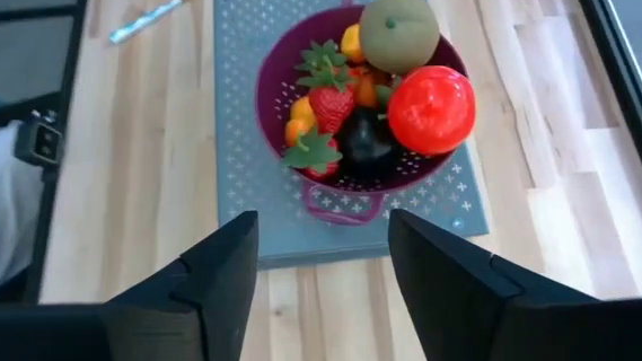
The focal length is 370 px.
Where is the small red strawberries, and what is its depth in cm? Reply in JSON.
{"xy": [330, 108], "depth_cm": 23.9}
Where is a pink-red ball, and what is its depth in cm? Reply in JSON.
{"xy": [431, 109], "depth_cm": 21.8}
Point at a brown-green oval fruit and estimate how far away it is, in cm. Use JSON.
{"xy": [398, 32], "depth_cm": 22.4}
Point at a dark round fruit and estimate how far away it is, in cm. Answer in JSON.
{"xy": [367, 143], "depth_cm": 25.2}
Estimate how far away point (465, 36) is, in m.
0.50
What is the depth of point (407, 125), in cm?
22.5
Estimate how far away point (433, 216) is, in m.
0.29
